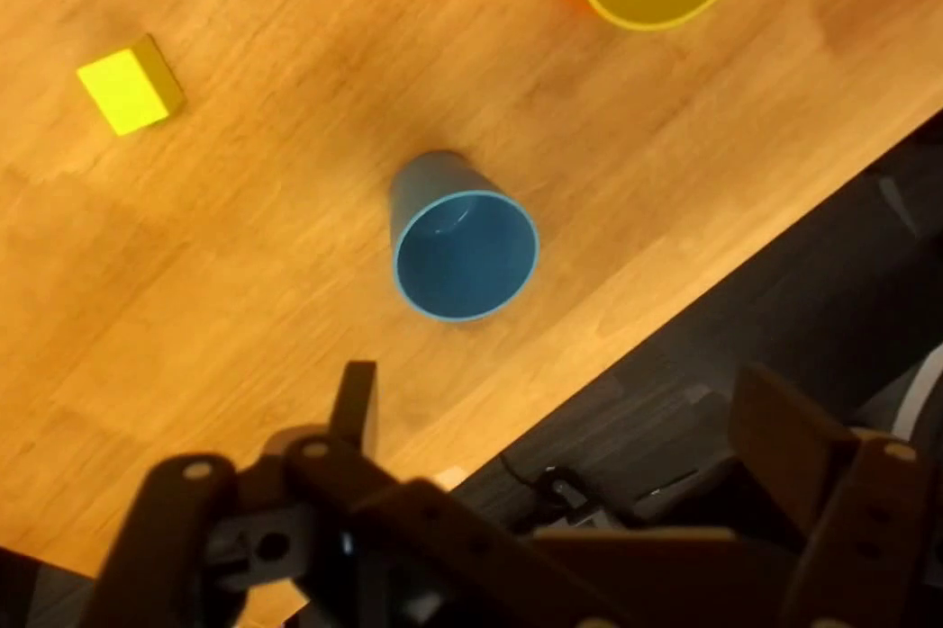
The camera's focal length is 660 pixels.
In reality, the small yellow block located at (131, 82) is 3.9 cm wide.
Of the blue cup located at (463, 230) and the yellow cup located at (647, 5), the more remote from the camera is the blue cup.
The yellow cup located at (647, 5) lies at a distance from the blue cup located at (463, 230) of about 16.9 cm.
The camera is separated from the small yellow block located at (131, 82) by 31.3 cm.
